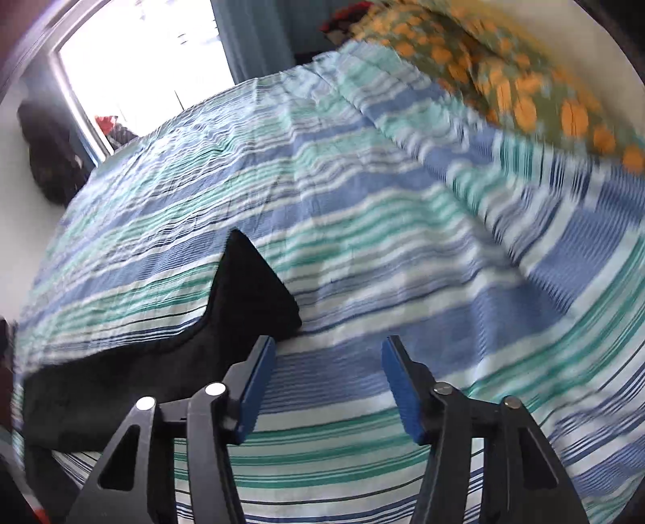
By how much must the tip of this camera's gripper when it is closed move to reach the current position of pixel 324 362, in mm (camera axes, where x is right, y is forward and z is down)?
(-2, 67, 34)

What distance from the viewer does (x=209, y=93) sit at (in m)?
1.582

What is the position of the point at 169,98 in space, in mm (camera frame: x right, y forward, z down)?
(-1494, 1584, -1704)

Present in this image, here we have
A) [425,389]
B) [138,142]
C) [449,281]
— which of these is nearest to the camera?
[425,389]

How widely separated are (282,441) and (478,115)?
0.476 m

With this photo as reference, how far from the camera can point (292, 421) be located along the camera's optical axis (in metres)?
0.170

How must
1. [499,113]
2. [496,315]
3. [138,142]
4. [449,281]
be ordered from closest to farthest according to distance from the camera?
[496,315]
[449,281]
[499,113]
[138,142]

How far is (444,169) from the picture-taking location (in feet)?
0.849

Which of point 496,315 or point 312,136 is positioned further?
point 312,136

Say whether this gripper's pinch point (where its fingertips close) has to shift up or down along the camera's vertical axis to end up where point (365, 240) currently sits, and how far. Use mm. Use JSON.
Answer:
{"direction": "up", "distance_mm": 71}

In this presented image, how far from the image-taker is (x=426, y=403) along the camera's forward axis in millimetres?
70

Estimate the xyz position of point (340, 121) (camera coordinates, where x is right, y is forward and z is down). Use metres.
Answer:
(0.030, 0.425, -0.307)

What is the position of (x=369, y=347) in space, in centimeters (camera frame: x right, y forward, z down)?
(3.5, 19.1, 5.7)

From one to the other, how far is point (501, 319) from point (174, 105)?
9.044ft

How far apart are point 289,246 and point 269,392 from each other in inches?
5.98

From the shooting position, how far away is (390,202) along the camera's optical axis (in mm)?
261

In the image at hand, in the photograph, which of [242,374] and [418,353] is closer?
[242,374]

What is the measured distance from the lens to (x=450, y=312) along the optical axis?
0.592 feet

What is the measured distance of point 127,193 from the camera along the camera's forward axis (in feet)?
1.695

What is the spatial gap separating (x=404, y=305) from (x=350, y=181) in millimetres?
183

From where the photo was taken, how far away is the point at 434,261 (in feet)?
0.679

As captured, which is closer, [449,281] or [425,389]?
[425,389]

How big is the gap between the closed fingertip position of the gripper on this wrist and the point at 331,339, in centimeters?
7.8

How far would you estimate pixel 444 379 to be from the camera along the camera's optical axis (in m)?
0.155

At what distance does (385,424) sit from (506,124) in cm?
37.7

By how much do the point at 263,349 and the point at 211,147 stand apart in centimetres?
61.7

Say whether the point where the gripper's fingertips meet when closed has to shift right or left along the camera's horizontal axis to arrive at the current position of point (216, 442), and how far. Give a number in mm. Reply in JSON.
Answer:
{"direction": "left", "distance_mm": 30}
